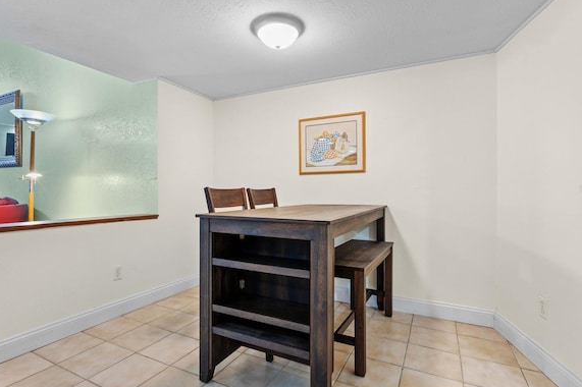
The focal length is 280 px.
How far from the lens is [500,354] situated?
6.02ft

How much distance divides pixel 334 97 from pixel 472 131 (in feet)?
4.07

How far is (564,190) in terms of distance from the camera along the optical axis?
1530 mm

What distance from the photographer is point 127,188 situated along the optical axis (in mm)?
2922

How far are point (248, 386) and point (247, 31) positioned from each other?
221 centimetres

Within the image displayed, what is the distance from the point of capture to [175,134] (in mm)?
2923

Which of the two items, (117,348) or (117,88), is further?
(117,88)

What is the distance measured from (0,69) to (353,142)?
5323 mm

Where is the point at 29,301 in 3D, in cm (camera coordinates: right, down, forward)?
(-175, 72, 186)

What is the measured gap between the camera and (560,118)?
1.55 meters

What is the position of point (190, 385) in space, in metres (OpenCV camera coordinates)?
(-0.55, 1.04, 1.52)

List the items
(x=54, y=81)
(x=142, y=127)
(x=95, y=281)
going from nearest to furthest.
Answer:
(x=95, y=281), (x=142, y=127), (x=54, y=81)

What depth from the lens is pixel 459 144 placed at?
7.54 ft

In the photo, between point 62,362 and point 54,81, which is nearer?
point 62,362

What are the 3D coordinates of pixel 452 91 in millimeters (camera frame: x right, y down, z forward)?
(1350, -862, 2314)

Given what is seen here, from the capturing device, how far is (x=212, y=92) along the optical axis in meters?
3.15

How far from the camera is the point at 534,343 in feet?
5.73

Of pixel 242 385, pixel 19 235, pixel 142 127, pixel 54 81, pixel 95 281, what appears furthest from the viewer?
pixel 54 81

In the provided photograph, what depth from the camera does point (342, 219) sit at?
1378 millimetres

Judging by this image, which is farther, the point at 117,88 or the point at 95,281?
the point at 117,88

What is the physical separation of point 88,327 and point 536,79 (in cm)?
363

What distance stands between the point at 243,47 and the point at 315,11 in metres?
0.68

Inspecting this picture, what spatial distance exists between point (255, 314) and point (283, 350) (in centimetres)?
22
